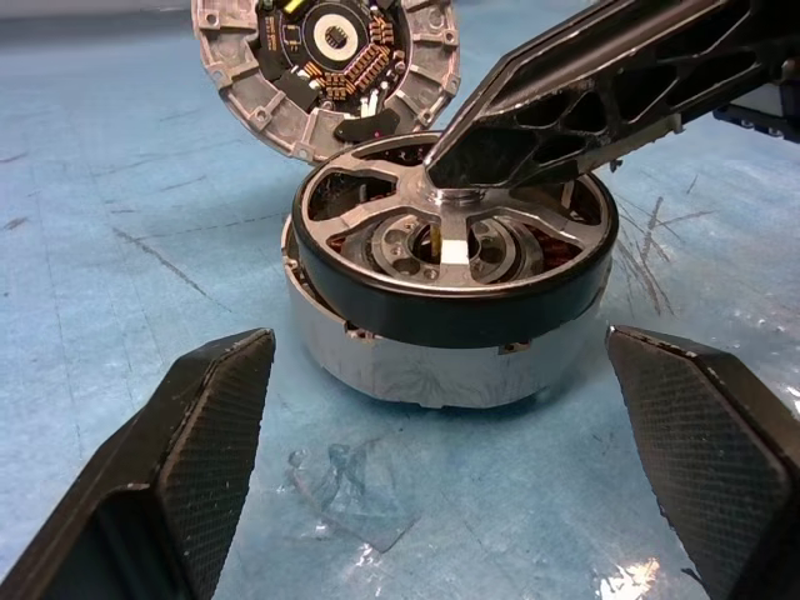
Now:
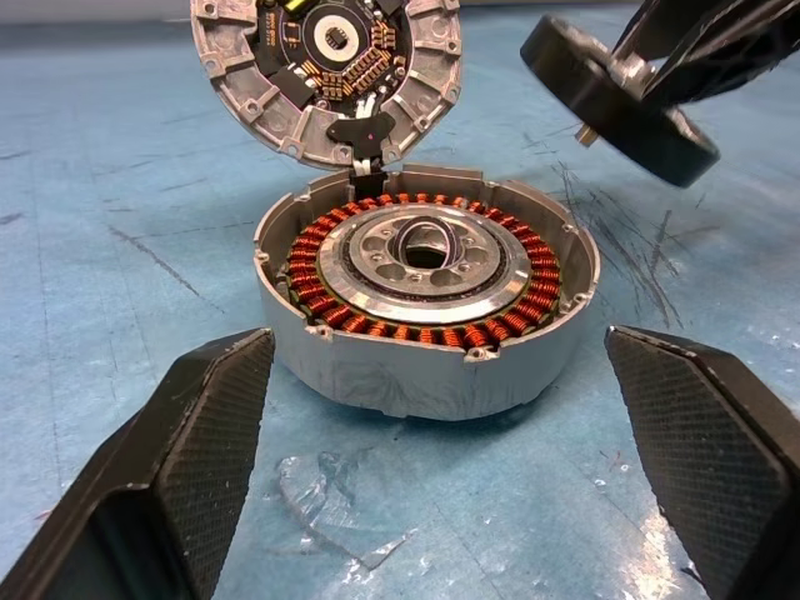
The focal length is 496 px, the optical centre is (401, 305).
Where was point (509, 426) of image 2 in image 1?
[509, 415]
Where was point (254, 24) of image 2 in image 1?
[255, 30]
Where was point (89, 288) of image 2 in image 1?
[98, 291]
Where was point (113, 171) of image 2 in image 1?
[112, 172]
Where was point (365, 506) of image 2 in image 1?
[375, 494]
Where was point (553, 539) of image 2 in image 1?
[551, 519]
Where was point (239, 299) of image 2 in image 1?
[245, 298]
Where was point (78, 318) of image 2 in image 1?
[90, 321]
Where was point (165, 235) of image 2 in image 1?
[169, 236]
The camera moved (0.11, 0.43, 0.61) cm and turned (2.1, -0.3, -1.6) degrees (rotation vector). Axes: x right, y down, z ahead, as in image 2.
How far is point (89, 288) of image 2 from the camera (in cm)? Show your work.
In image 1: (98, 291)
Lens distortion: small
Corrected for the turn = (98, 291) rotated by (-2.1, 0.3, 1.6) degrees = (102, 301)
Disparity in x = 102 - 89 = 13 px
Pixels from centre = 102 - 401 = -299 px
Depth = (focal length * move right - pixels from centre * move ahead) / disparity = (496 * 0.11 - (-299) * 0.61) / 13 = (54.56 - (-182.39)) / 13 = 236.95 / 13 = 18.2 cm
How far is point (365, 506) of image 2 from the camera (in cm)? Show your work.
In image 1: (375, 494)
Lens distortion: small
Corrected for the turn = (375, 494) rotated by (-2.1, 0.3, 1.6) degrees = (372, 514)
Disparity in y = 514 - 506 = 8 px, too small to triangulate
Estimated depth ≈ 11.7 cm
